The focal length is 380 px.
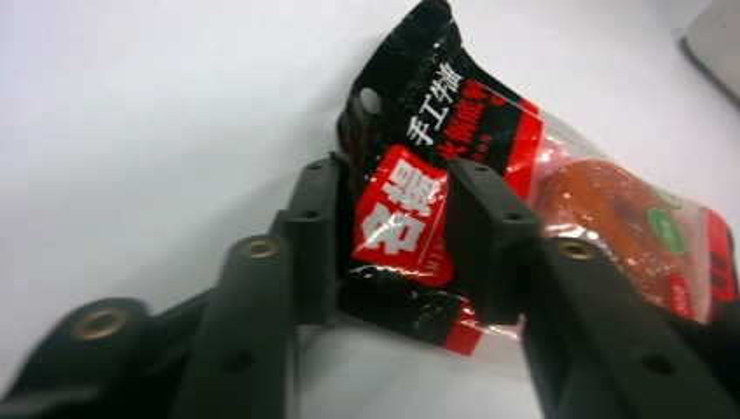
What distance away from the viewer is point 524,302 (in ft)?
0.245

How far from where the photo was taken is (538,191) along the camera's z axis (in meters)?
0.124

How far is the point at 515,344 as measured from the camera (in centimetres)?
11.4

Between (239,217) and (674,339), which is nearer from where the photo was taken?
(674,339)

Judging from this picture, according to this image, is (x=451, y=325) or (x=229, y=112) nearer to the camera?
(x=451, y=325)

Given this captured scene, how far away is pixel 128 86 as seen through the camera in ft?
0.369

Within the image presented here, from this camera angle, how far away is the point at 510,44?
0.183 m

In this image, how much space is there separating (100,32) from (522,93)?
16.1 centimetres

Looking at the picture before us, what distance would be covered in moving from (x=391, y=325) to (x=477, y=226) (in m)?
0.036

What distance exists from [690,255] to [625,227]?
0.034 m

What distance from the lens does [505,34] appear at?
0.609ft

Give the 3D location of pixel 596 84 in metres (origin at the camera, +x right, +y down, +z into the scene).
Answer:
(0.114, -0.063, 0.190)

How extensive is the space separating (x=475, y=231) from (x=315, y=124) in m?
0.070

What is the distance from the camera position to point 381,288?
9.5 cm

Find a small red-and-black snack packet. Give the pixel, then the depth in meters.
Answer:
(611, 217), 0.122 meters

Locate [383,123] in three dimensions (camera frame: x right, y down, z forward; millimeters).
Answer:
(4, -27, 120)

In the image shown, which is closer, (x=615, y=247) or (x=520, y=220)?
(x=520, y=220)

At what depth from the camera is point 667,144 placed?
0.186 meters
